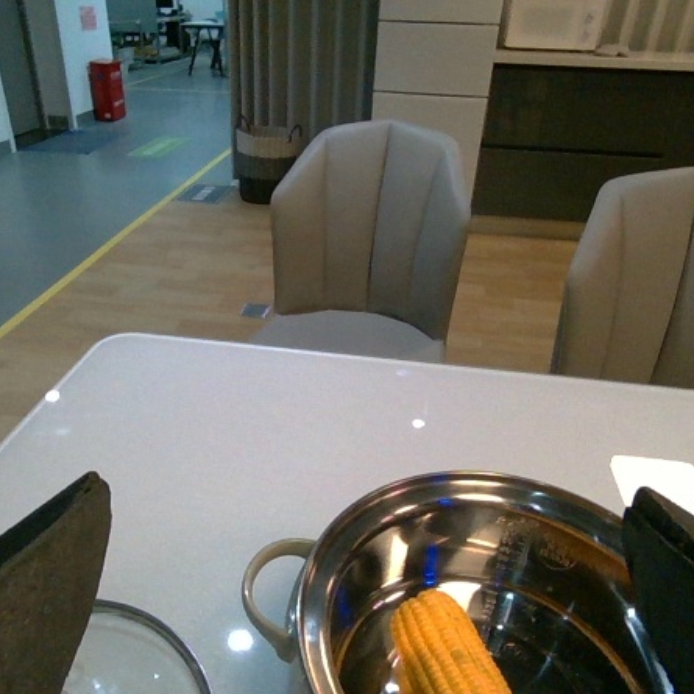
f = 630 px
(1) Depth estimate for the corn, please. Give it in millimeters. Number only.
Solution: 325
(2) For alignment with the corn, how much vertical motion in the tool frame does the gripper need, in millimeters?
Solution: down: 237
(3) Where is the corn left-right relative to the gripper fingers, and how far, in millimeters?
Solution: right: 65
